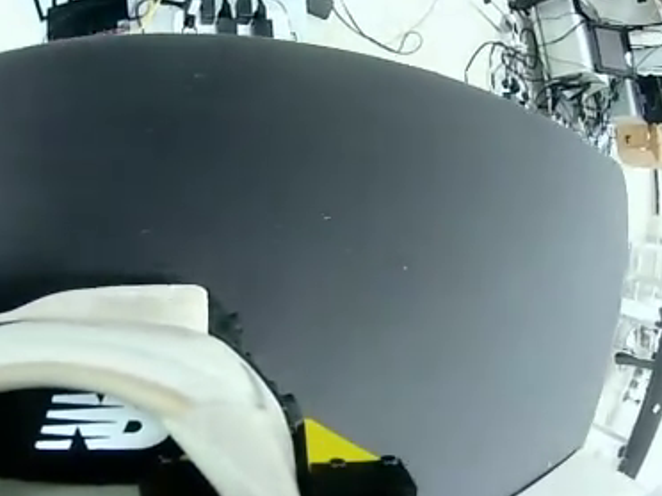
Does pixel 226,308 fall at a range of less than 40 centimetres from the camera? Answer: yes
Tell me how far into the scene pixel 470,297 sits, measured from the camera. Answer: About 25.1 centimetres.
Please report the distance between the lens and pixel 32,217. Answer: Somewhere near 13.8 centimetres.
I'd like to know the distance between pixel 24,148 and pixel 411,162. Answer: It's about 21.5 centimetres.
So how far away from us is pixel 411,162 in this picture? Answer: It's 22.2 centimetres away.
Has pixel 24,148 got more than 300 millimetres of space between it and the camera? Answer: no
